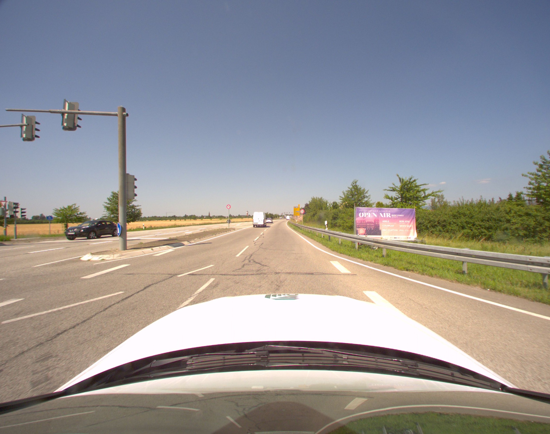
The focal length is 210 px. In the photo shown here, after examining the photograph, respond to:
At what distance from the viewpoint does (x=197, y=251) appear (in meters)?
9.40

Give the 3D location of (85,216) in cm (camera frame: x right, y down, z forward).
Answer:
(-3397, 11, 3624)

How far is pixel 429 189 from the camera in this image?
20318 mm

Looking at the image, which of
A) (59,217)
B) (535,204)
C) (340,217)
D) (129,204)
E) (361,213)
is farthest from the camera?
(129,204)

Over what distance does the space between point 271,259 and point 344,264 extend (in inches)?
102

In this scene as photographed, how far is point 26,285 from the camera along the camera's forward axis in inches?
189

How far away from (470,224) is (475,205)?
76.7 inches

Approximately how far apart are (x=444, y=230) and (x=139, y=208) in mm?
47549

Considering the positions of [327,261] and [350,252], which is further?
[350,252]

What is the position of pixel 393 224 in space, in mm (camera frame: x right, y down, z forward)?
(6223, 448, 11193)

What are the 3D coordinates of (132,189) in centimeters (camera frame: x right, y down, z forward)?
(-681, -123, 956)

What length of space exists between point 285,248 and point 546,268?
8.00m

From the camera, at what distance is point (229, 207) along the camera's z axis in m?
28.2

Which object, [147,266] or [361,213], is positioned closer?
[147,266]

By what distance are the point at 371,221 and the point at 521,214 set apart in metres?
10.7

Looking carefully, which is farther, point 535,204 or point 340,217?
point 340,217

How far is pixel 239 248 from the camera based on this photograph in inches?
416

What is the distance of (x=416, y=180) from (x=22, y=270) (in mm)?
25660

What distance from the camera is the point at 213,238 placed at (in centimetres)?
1582

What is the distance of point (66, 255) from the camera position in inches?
347

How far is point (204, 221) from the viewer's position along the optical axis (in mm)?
59302

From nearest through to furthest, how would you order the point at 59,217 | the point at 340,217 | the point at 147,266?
the point at 147,266 < the point at 340,217 < the point at 59,217

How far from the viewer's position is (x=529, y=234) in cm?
1279
